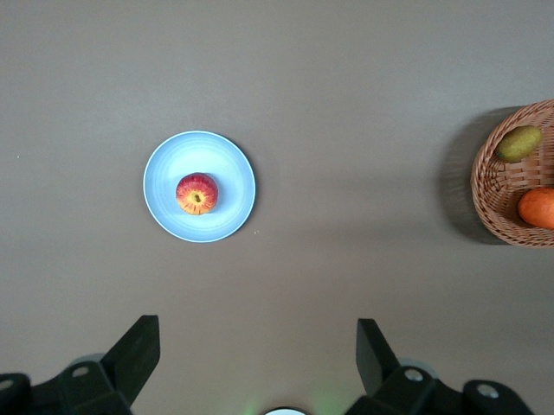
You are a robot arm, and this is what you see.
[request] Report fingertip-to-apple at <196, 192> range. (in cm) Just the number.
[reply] 41.8
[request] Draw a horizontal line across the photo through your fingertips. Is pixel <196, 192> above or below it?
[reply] above
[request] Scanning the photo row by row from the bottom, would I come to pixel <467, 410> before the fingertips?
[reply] yes
